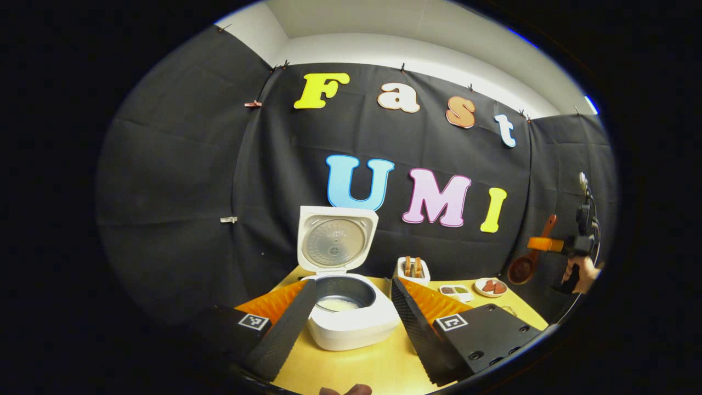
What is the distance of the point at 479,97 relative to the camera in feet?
2.339

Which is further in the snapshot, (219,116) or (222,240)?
(222,240)

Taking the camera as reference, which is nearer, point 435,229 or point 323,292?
point 323,292

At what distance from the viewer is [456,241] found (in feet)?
2.687

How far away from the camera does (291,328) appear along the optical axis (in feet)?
0.239

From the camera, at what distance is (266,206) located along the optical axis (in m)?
0.858

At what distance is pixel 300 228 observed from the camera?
1.533 feet

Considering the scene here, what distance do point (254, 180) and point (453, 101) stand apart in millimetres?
1265

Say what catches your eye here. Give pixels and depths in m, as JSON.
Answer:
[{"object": "chopstick holder", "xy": [412, 270], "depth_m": 0.575}, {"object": "upright lid", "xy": [335, 240], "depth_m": 0.528}, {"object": "rice cooker", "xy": [351, 318], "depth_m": 0.311}]

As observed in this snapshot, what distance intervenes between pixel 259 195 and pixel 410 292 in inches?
36.29

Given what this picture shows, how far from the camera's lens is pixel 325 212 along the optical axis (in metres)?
0.465

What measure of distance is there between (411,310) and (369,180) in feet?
2.541

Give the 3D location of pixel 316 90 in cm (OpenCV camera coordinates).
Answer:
(-19.8, -70.6, 78.8)

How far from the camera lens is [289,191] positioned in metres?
0.845

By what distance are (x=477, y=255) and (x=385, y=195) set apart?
733 mm

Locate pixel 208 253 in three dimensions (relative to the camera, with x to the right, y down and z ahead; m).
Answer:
(-0.729, 0.299, 0.631)

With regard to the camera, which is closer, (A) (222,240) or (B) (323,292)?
(B) (323,292)

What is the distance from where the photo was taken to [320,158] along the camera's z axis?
0.831 meters
